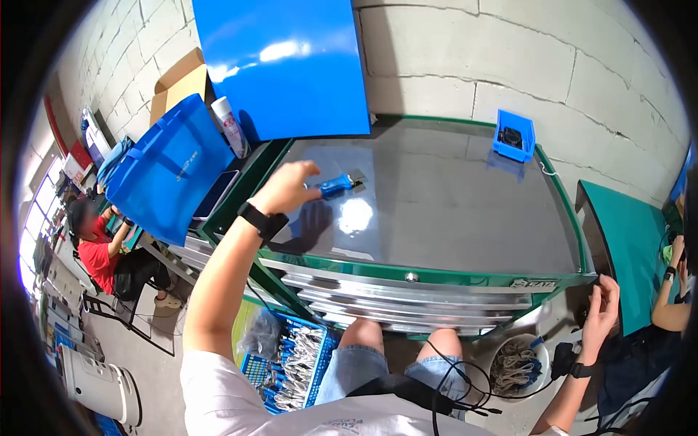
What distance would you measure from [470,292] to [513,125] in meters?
0.449

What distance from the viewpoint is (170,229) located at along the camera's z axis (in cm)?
39.9

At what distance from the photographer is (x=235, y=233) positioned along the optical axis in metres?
0.261

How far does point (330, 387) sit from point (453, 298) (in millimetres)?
393

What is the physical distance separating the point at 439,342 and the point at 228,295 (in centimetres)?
55.7

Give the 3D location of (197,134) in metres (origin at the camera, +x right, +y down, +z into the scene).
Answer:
(-0.429, -0.224, 0.436)

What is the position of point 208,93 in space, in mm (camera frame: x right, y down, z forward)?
(-464, -384, 480)

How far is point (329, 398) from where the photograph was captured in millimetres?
435

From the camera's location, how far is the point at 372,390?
1.172 feet

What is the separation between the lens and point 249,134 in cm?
61.2

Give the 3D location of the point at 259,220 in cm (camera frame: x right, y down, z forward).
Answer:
(-13.2, 0.0, 27.0)

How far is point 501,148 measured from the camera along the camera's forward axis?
435 mm

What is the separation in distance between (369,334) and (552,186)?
624 millimetres

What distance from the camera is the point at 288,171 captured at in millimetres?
317

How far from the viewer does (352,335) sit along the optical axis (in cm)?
60.1

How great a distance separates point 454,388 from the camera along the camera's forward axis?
41.9 cm

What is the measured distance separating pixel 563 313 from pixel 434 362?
1.092 m
